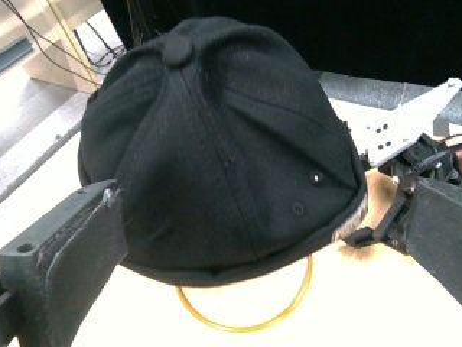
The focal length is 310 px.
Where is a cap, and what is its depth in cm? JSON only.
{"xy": [217, 138], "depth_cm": 14.8}
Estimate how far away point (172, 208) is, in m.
0.161
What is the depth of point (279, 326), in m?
0.306
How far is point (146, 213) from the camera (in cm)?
16.5
